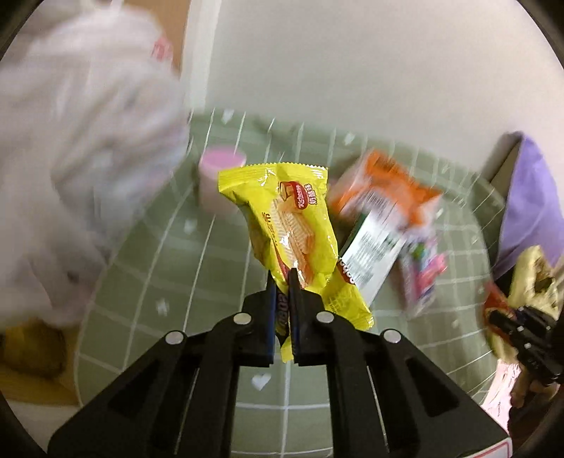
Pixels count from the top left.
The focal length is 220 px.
depth from camera for pixel 187,262
A. 20.7 centimeters B. 43.6 centimeters
-> A
Camera distance of pixel 253,139?
A. 31.2 centimeters B. 87.7 centimeters C. 147.0 centimeters D. 52.3 centimeters
-> A
Give the depth of pixel 128,185 relative to the camera.
A. 14.7 centimeters B. 31.2 centimeters C. 6.9 centimeters
-> A
